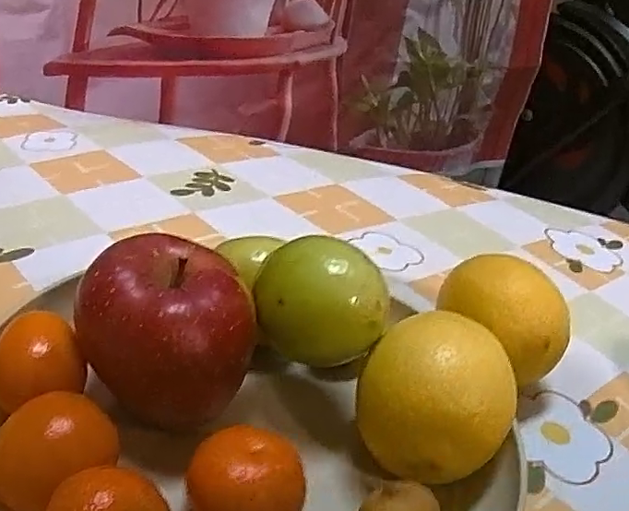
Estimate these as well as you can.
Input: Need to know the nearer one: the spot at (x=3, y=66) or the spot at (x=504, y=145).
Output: spot at (x=3, y=66)
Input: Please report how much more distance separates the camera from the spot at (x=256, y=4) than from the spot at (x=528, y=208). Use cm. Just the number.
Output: 39.1
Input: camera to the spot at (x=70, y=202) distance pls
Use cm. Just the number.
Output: 38.4
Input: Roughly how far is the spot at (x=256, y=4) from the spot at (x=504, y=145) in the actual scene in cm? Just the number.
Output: 71.6
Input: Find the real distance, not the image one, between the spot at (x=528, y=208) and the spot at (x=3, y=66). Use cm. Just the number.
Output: 56.9
